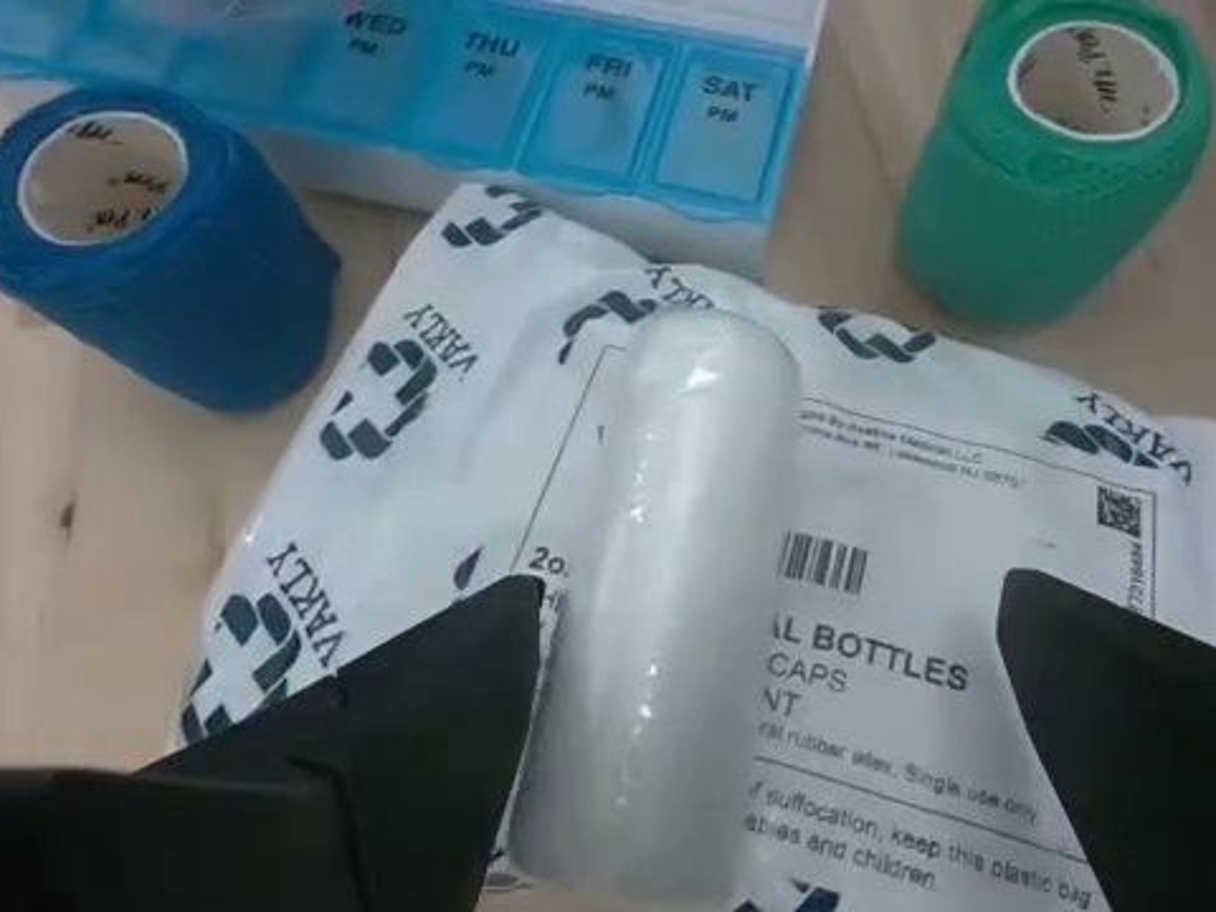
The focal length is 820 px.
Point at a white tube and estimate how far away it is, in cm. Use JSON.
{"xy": [652, 583], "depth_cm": 10.0}
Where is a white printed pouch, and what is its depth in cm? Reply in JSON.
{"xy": [898, 632], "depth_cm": 11.9}
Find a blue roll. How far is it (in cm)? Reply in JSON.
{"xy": [135, 241], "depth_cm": 13.7}
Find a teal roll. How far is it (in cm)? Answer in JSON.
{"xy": [1060, 153], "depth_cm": 13.9}
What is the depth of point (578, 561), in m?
0.107
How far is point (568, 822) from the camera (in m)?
0.093
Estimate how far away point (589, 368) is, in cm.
14.0
